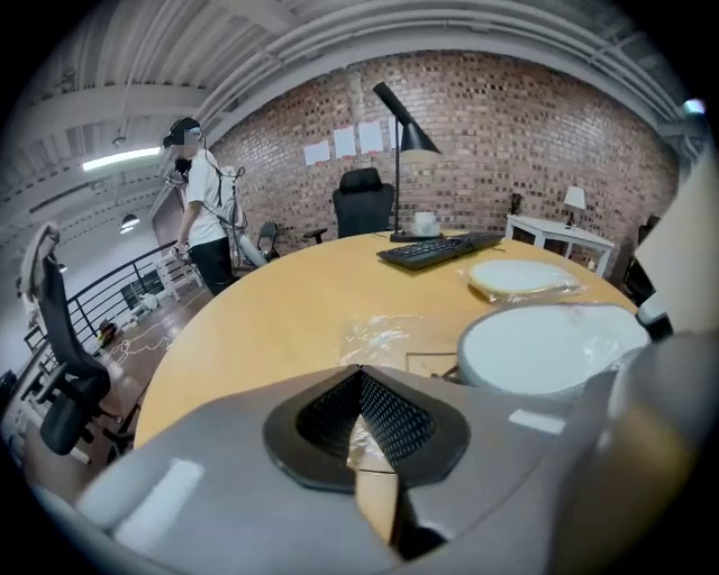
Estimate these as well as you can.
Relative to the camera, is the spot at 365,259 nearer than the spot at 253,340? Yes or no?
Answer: no
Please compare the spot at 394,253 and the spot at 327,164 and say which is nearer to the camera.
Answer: the spot at 394,253
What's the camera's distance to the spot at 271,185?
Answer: ~190.6cm
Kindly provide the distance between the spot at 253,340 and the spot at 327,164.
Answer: ~195.0cm
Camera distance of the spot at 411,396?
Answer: ~6.6cm
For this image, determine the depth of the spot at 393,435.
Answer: ~6.9cm
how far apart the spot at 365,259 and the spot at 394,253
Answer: ~8.8cm
